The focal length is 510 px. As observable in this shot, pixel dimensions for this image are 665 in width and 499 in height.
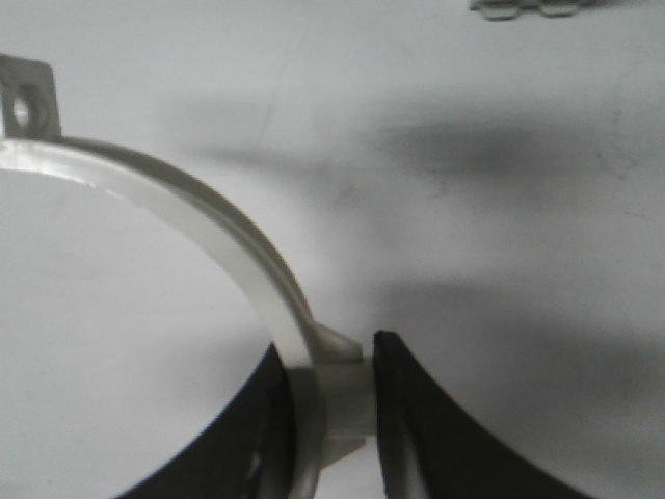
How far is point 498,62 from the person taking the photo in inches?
6.44

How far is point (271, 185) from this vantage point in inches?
6.73

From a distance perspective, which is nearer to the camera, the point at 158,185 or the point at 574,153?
the point at 158,185

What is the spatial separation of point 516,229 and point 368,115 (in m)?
0.061

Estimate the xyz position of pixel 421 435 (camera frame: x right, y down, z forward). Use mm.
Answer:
(13, 28, 73)

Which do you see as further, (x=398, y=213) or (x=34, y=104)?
(x=398, y=213)

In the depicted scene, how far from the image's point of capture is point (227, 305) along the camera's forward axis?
0.575 feet

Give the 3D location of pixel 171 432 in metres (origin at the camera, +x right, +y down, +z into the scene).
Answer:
(-0.055, 0.068, 0.180)

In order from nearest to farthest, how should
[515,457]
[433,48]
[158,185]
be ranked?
[515,457], [158,185], [433,48]

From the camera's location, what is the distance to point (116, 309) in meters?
0.177

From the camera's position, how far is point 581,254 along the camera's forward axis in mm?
168

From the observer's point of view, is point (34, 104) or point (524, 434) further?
point (524, 434)

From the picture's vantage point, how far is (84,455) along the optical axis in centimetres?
18.2

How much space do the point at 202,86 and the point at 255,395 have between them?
11.6 cm

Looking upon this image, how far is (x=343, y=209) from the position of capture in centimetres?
17.0

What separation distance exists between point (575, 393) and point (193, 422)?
13.0 centimetres

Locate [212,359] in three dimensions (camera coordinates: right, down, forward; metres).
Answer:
(-0.040, 0.042, 0.177)

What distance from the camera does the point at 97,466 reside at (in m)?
0.182

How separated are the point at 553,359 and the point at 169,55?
6.36 inches

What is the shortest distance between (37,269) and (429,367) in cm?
13.7

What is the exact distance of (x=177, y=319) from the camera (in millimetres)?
176

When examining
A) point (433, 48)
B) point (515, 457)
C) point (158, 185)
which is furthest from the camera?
point (433, 48)

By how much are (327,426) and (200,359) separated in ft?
0.325
